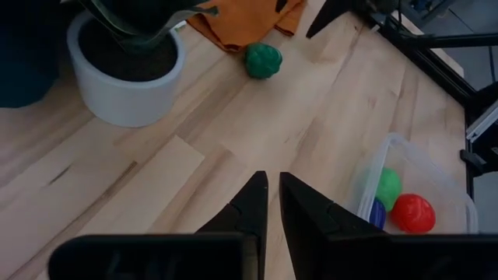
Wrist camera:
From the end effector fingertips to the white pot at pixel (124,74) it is 171 millimeters.
